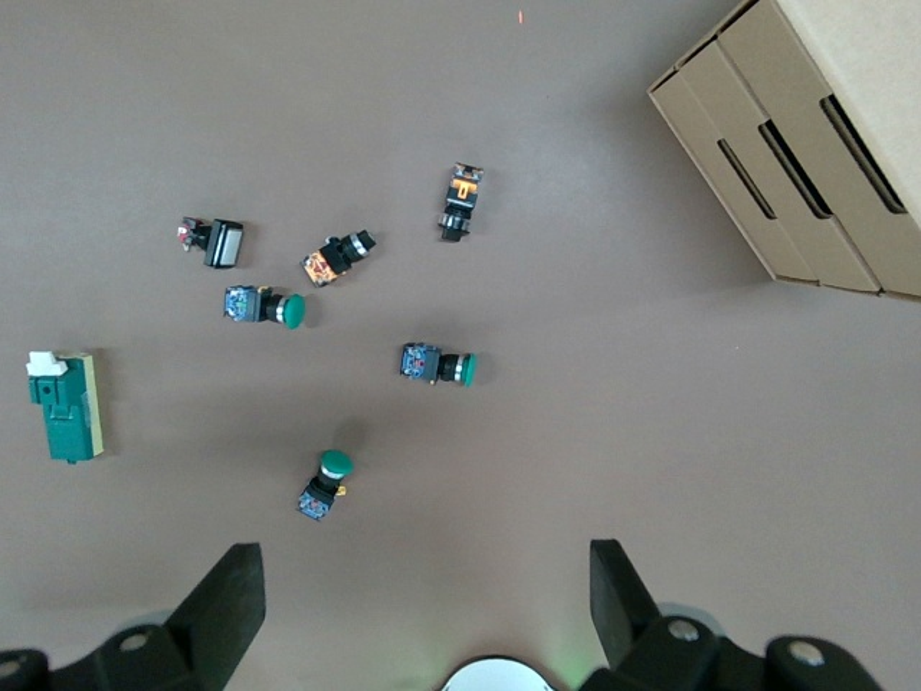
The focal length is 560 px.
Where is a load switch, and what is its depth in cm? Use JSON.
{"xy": [65, 408], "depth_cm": 61.4}
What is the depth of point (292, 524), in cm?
67.7
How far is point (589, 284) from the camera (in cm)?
60.5
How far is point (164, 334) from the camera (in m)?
0.634
